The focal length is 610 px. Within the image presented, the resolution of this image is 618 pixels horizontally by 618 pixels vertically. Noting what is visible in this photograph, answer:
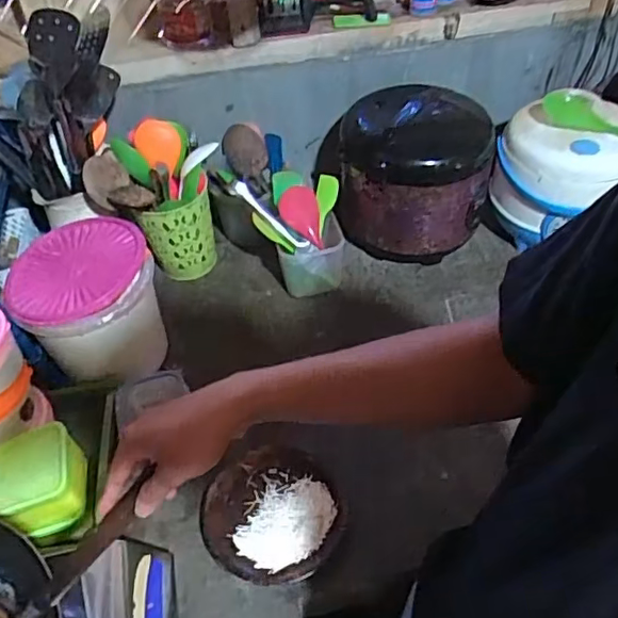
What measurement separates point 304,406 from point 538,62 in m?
0.976

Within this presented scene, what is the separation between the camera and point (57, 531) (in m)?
0.747

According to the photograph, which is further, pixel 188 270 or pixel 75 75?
pixel 188 270

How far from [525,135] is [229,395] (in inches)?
31.04

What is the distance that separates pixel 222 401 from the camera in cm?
46.8

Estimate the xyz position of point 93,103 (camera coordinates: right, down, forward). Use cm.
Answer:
(-35.9, -34.1, 100.8)

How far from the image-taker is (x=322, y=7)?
1066 millimetres

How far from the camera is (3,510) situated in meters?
0.706

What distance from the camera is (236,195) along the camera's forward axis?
1029mm

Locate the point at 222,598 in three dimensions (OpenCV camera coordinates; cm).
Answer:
(-10.9, 36.3, 76.0)

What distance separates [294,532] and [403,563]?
14.3cm

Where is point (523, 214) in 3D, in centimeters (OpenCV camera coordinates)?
(37.3, -16.4, 105.2)

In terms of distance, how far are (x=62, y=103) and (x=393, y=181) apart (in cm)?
51.4

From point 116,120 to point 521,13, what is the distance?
76.2cm

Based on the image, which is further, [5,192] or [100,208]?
[5,192]

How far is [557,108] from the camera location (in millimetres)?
1019

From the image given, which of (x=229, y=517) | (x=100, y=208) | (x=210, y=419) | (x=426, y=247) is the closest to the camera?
(x=210, y=419)

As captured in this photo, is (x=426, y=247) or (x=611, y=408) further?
(x=426, y=247)

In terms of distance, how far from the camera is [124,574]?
26.79 inches

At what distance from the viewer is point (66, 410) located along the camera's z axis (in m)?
0.906

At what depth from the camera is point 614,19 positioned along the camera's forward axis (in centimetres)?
112.0

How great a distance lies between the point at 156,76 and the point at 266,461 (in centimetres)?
68.6

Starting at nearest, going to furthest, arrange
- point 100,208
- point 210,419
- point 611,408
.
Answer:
point 611,408
point 210,419
point 100,208
